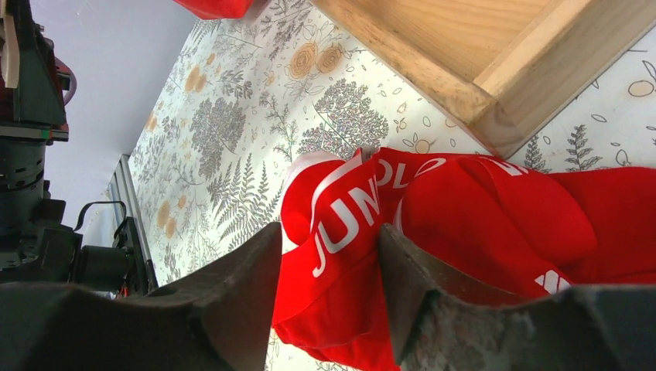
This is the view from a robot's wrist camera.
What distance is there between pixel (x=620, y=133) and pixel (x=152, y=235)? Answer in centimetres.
~52.4 cm
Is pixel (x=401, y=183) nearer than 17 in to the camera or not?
yes
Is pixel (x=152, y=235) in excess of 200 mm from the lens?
yes
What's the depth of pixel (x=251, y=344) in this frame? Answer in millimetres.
~100 mm
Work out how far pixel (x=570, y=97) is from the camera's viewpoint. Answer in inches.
~6.5 in
